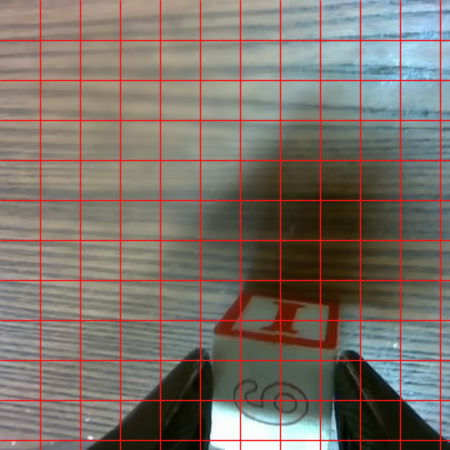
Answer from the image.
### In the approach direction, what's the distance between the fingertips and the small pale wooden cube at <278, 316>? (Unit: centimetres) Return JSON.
{"answer_cm": 1.4}

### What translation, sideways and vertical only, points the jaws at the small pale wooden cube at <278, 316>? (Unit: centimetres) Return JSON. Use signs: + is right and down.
{"right_cm": 0.2, "down_cm": -0.5}

